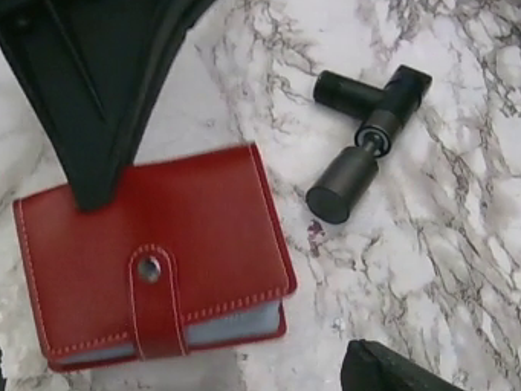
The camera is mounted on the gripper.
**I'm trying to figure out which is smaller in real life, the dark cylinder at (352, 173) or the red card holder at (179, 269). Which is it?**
the dark cylinder

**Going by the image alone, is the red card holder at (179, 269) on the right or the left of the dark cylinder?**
left

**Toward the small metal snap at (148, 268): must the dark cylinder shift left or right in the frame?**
left

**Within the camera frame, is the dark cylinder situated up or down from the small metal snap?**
up

